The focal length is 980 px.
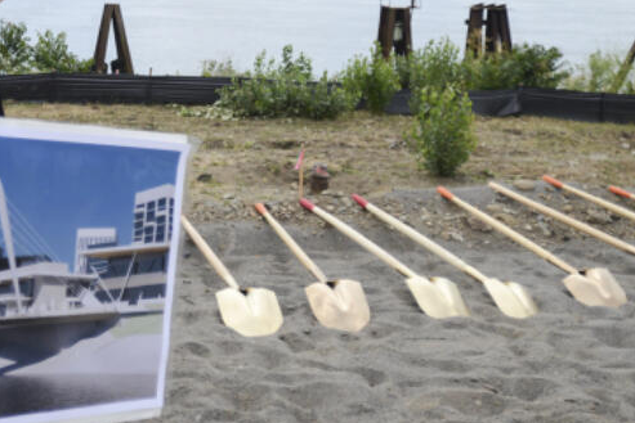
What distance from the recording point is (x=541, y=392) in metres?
4.13

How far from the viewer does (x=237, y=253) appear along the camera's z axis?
6.01m

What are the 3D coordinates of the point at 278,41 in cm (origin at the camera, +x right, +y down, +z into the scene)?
(-97, -423, 2409)

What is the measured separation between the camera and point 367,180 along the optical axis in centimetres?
822

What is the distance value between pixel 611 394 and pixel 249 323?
5.36ft

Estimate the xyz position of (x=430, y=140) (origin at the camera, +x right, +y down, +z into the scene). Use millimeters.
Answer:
(940, -596, 8213)

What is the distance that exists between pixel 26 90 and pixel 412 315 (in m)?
8.07

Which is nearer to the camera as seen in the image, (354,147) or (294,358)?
(294,358)

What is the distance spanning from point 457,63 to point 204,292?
8100 mm

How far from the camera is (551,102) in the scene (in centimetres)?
1237

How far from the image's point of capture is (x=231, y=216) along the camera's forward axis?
674cm

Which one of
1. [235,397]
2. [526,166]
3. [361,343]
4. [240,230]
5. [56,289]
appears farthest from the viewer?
[526,166]

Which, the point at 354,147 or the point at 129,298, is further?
the point at 354,147

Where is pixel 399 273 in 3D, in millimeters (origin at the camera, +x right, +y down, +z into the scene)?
(481, 361, 5836)

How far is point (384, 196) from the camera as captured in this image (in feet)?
23.9

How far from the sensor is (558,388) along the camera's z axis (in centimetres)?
418

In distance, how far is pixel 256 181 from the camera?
795cm

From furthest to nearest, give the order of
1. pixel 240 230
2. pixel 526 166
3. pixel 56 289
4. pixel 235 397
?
pixel 526 166
pixel 240 230
pixel 235 397
pixel 56 289

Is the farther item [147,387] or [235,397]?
[235,397]

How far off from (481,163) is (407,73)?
12.0 feet

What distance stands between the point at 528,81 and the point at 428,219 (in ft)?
22.6

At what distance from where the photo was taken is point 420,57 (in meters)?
12.4

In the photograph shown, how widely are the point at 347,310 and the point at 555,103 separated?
8166mm
